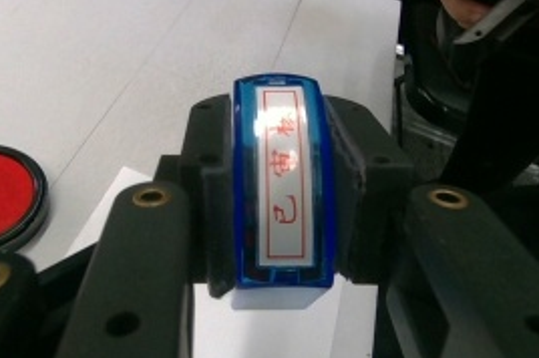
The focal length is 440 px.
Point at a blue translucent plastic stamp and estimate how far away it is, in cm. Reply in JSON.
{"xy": [284, 238], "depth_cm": 9.6}
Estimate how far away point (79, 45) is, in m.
0.33
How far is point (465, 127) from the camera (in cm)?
42.4
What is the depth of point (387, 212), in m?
0.09
